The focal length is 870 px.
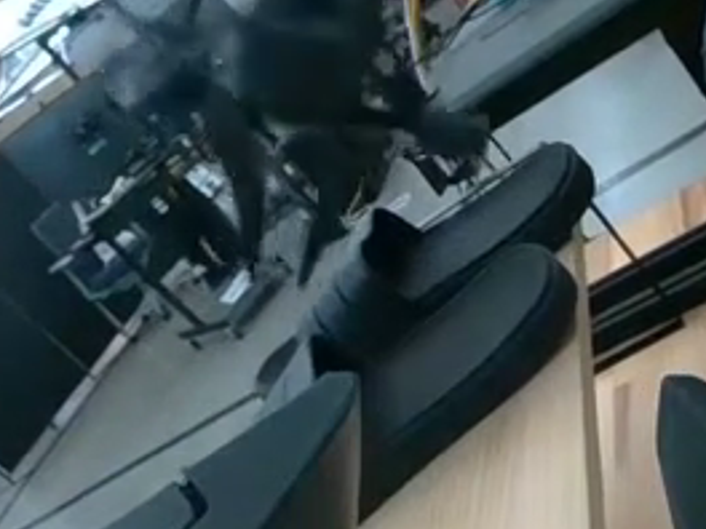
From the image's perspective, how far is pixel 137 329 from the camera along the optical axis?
223.00 inches

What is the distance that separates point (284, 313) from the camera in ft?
13.86

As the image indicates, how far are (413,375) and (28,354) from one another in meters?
5.41

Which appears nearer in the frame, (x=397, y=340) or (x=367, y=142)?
(x=367, y=142)

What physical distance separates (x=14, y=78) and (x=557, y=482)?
5.26 m

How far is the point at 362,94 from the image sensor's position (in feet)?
1.32

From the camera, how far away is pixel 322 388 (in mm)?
101

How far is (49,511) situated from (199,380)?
98.9 centimetres

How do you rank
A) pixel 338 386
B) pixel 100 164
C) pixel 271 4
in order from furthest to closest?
pixel 100 164 → pixel 271 4 → pixel 338 386

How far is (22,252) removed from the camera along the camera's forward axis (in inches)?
215.48

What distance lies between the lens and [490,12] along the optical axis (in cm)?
118.1

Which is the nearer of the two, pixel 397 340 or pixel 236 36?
pixel 236 36

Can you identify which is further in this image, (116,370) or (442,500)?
(116,370)

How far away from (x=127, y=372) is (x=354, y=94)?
5331 mm

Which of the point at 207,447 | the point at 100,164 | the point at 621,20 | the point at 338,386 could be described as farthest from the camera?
the point at 100,164

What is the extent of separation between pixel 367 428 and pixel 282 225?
4.63 inches

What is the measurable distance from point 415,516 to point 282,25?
23.5 cm

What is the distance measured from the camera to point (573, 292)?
1.427ft

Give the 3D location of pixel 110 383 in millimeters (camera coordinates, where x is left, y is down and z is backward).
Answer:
(1494, 743, -5569)

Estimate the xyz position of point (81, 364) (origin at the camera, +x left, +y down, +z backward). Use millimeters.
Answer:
(1682, 628, -5601)

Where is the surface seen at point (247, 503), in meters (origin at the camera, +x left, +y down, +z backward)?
(0.008, 0.020, -0.072)

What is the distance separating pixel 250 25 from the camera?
39.0cm

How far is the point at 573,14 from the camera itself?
906 millimetres
